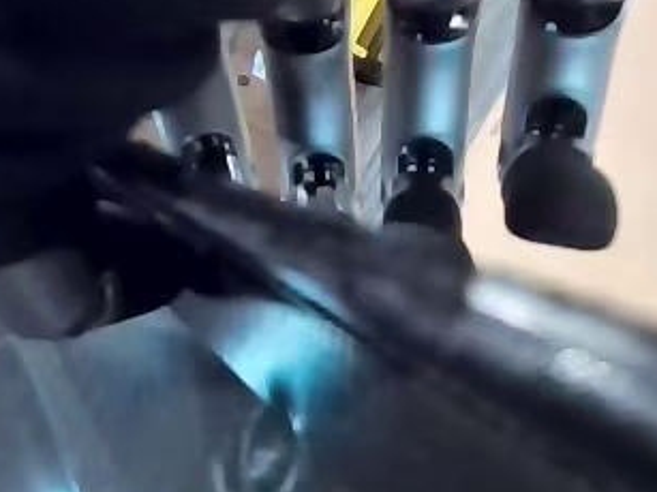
range to the point at (272, 3) ... 7.0 centimetres
distance camera to the point at (497, 403) ... 7.6 centimetres
camera range to the point at (347, 467) ... 8.2 centimetres
the point at (411, 326) range from camera ... 8.0 centimetres
distance from camera to the point at (24, 392) ... 12.2 centimetres
distance from the point at (24, 392) to the point at (191, 229) ... 5.9 centimetres
